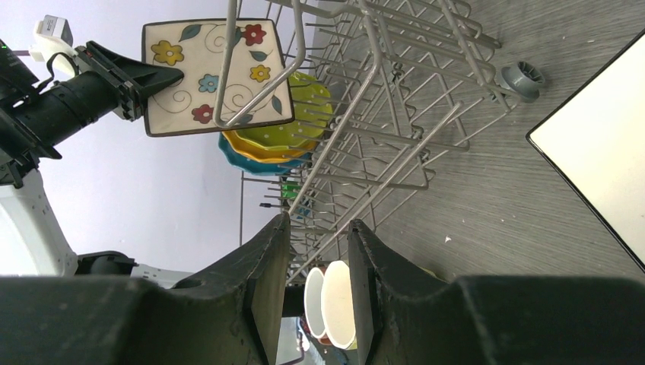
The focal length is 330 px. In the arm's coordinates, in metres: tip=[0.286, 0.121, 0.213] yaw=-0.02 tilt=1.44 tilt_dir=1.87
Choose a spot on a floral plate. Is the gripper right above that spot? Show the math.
Floral plate: pixel (274, 137)
Where the gripper would land: (588, 248)
Error right in the picture ≈ -0.373 m
Error up in the picture ≈ 0.238 m
Picture right, in the arm's axes = (cos(yaw), sin(yaw)) = (cos(-0.02), sin(-0.02)) = (1.000, -0.020)
Picture up, in the arm's axes = (-sin(yaw), cos(yaw)) = (0.020, 1.000)
Move = error right * picture right + error up * picture up = -0.373 * (1.000, -0.020) + 0.238 * (0.020, 1.000) = (-0.368, 0.245) m
Target = tip + move = (0.286, 0.121) + (-0.368, 0.245) = (-0.082, 0.366) m
Distance to move = sqrt((-0.368)^2 + 0.245^2) = 0.442 m
Lined up (within 0.02 m)? 0.442 >= 0.02, so no
